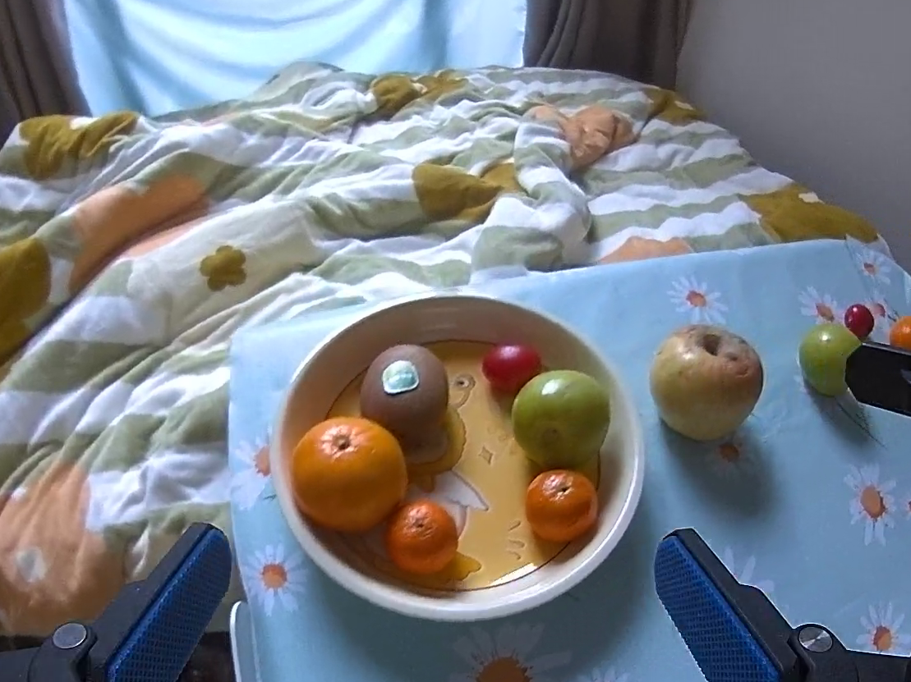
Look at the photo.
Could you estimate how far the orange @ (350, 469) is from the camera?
The camera sees the orange @ (350, 469) at a depth of 22.7cm.
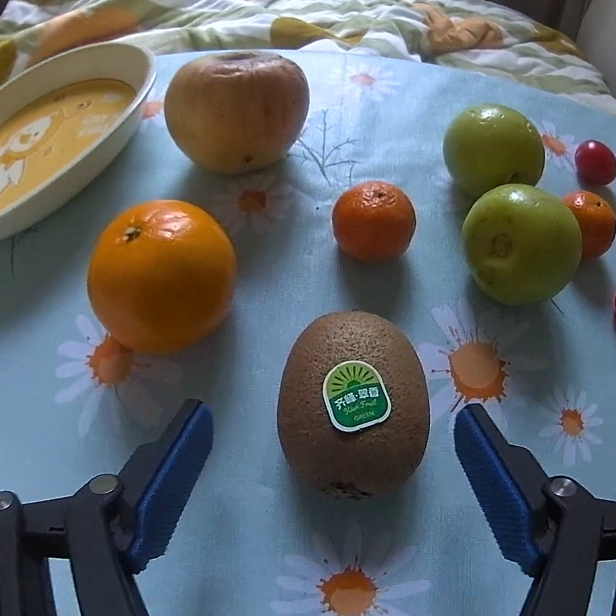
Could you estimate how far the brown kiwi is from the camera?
The camera sees the brown kiwi at a depth of 10.5cm.
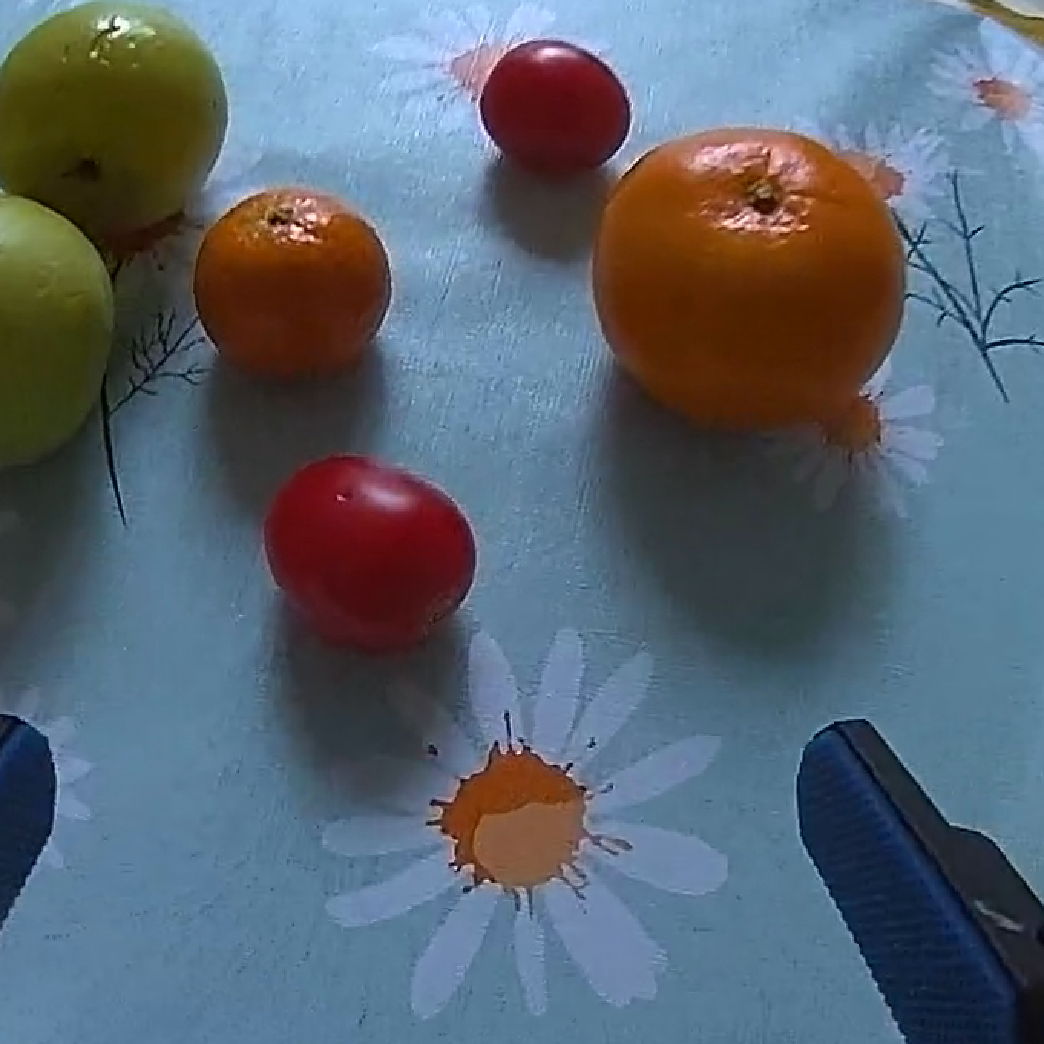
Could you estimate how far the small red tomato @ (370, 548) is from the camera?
The camera sees the small red tomato @ (370, 548) at a depth of 14.2cm.
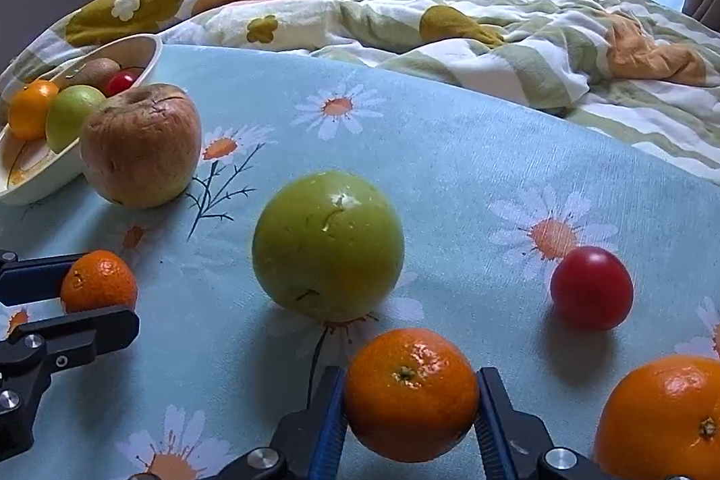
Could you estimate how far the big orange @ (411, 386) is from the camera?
The camera sees the big orange @ (411, 386) at a depth of 10.2cm.
